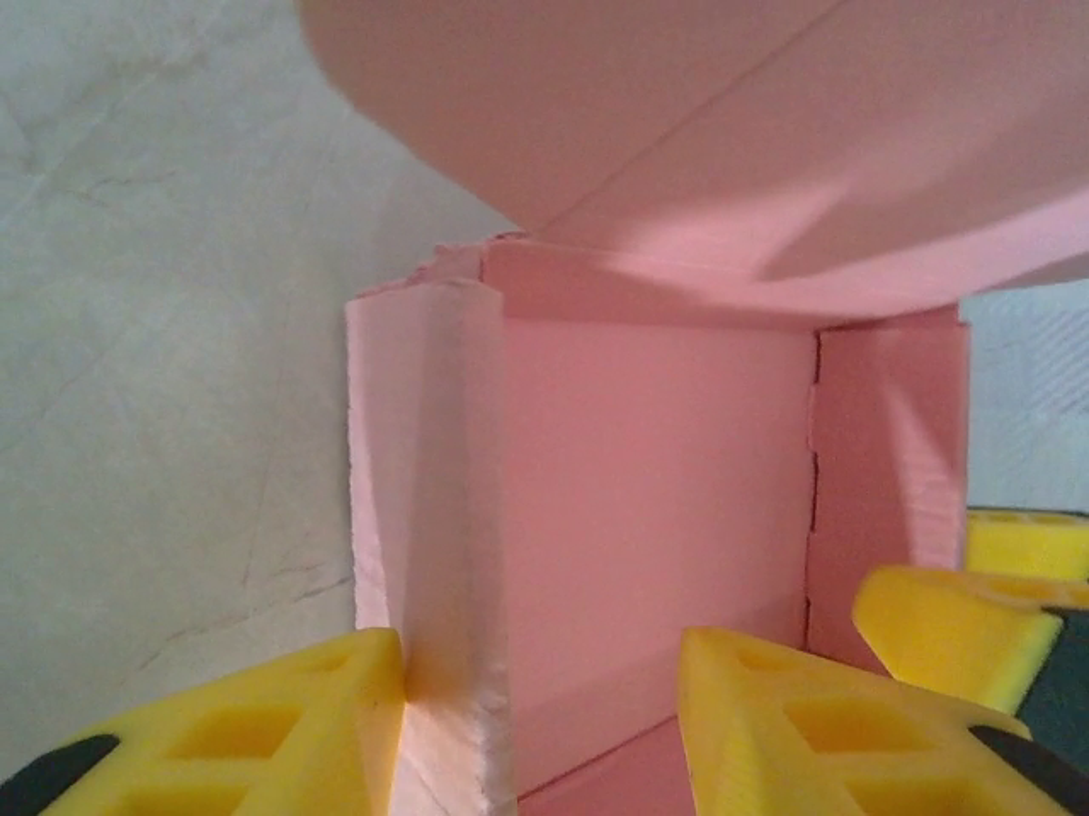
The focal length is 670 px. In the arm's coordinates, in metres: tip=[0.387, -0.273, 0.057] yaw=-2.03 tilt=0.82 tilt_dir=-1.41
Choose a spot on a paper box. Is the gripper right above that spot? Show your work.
Paper box: pixel (649, 415)
Going straight down, the gripper lands at: (409, 605)
Gap right in the picture ≈ 0.063 m
Gap up in the picture ≈ 0.033 m
Picture right, in the arm's axes = (cos(yaw), sin(yaw)) = (cos(-2.03), sin(-2.03)) = (-0.443, -0.896)
Picture up, in the arm's axes = (-sin(yaw), cos(yaw)) = (0.896, -0.443)
Move = gap right · picture right + gap up · picture up = 0.063 · (-0.443, -0.896) + 0.033 · (0.896, -0.443) = (0.002, -0.071) m
New position = tip + move = (0.387, -0.273) + (0.002, -0.071) = (0.389, -0.344) m
Length of the move = √(0.002² + (-0.071)²) = 0.071 m
Lined up (within 0.02 m)? 0.071 ≥ 0.02, so no
